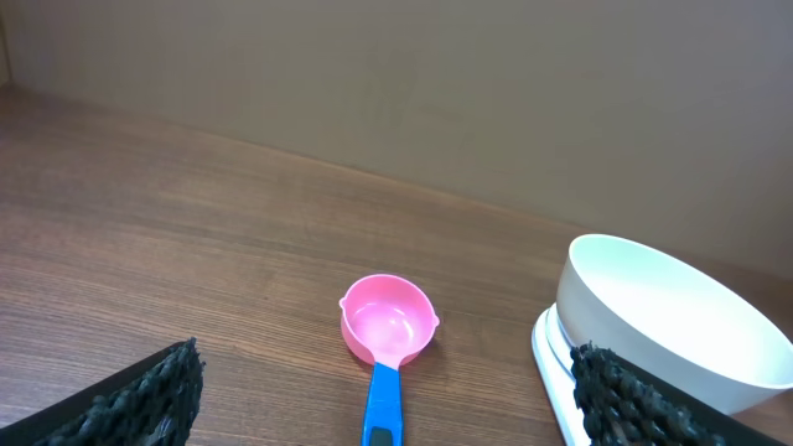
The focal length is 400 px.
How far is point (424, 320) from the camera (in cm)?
32.4
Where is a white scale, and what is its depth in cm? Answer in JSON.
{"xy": [552, 345], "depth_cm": 33.5}
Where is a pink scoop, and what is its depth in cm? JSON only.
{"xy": [389, 320], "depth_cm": 33.4}
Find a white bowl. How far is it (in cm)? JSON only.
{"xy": [642, 305], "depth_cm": 38.2}
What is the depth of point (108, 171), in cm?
43.8
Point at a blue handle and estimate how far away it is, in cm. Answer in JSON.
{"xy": [384, 402], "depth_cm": 25.6}
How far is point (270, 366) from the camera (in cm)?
28.4
